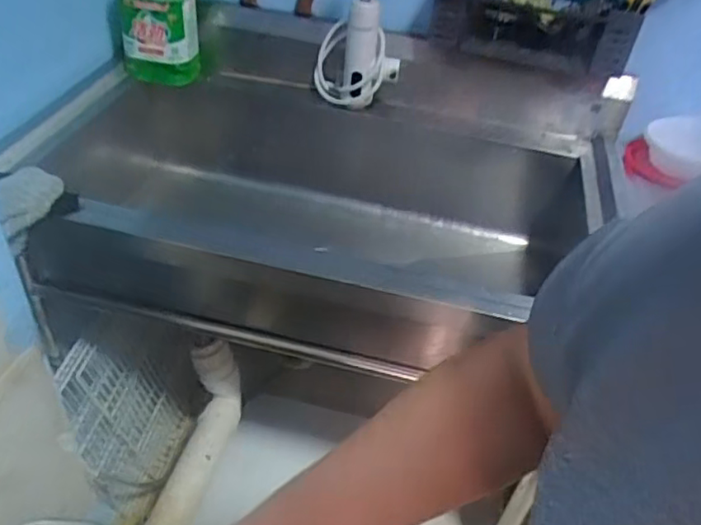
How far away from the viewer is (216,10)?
3.909 feet

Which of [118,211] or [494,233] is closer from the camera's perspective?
[118,211]

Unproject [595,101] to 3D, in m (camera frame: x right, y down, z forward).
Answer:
(0.449, -0.294, 1.131)

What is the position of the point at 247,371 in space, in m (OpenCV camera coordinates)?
(-0.265, 0.283, 1.610)

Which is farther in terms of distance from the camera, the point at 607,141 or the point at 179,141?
the point at 179,141

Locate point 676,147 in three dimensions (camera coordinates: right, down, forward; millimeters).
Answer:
(579, -204, 1092)

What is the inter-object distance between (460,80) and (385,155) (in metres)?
0.21

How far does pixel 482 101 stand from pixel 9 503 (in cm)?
96.4

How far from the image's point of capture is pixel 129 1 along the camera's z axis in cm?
107.6

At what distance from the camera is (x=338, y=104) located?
1.19 metres

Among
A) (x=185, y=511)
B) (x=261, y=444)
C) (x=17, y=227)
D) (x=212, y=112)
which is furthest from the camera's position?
(x=261, y=444)

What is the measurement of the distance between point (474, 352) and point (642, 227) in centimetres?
83.3

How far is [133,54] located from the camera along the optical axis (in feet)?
3.75

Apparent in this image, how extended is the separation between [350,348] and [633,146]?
0.63 meters

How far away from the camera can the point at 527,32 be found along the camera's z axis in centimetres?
103.8

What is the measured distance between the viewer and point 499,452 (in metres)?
0.38

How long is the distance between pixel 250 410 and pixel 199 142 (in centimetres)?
64.0

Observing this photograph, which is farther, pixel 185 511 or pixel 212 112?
pixel 212 112

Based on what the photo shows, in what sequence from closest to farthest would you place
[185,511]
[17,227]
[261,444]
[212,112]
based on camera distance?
[17,227]
[185,511]
[212,112]
[261,444]

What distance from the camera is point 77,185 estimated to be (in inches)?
49.77

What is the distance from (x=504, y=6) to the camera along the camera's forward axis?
100.7 centimetres

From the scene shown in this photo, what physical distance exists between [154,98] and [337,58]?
1.199 ft

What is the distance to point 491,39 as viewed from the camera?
41.63 inches
